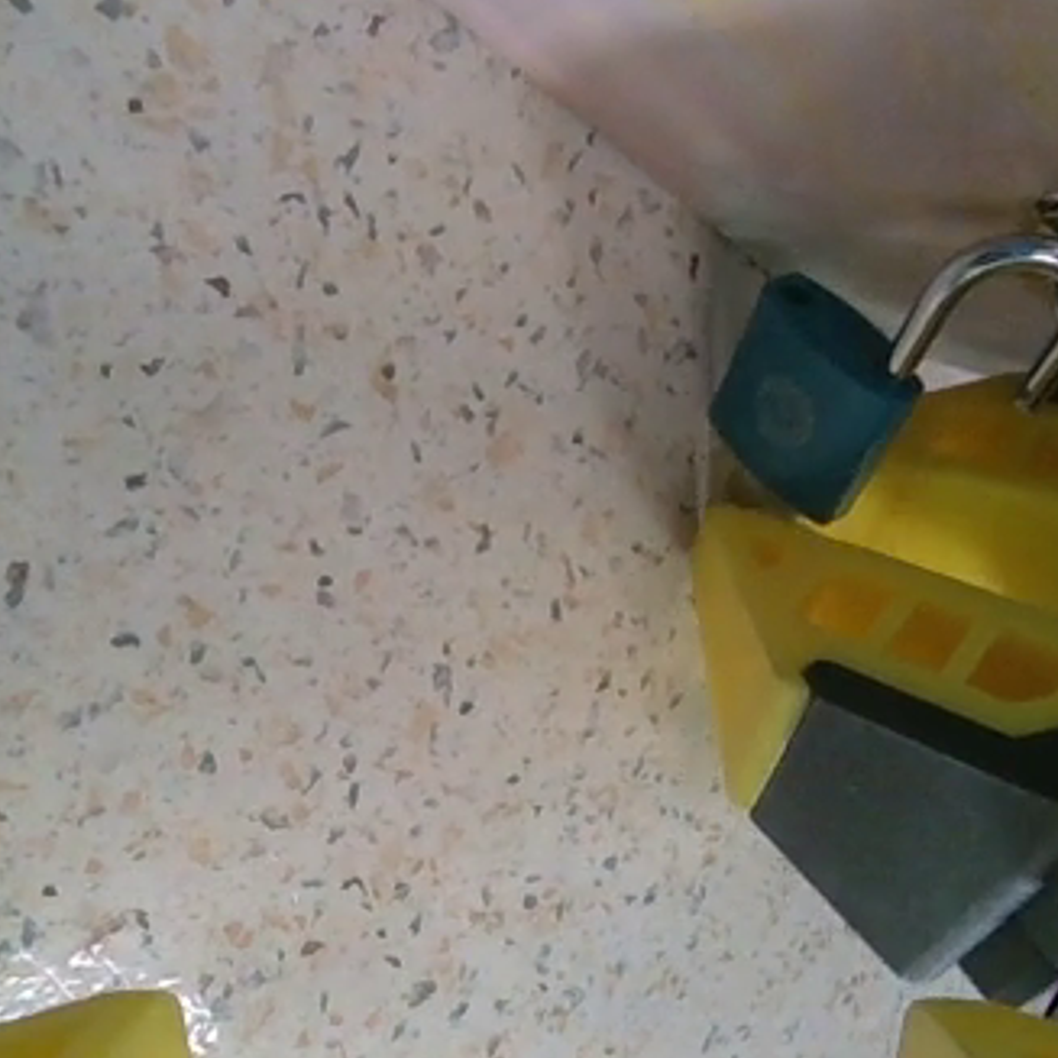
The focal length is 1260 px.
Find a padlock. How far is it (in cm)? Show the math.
Location: (807, 406)
Opposite edges: (754, 475), (860, 316)
Size in pixels = √((860 - 754)² + (475 - 316)²) = 191 px
Actual size ≈ 2.5 cm
Distance from the camera = focal length × actual size / size in pixels = 1260 × 2.5 / 191 = 16.5 cm
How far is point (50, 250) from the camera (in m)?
0.11
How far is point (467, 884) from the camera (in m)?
0.17
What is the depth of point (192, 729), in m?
0.13
